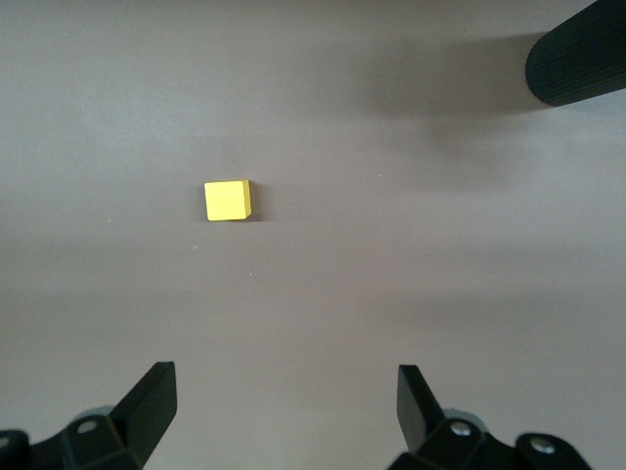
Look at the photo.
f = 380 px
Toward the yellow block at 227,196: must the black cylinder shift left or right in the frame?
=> left
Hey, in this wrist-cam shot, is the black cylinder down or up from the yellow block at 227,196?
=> up
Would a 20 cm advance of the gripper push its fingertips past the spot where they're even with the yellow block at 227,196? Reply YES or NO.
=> NO
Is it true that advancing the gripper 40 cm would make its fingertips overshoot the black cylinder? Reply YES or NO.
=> YES
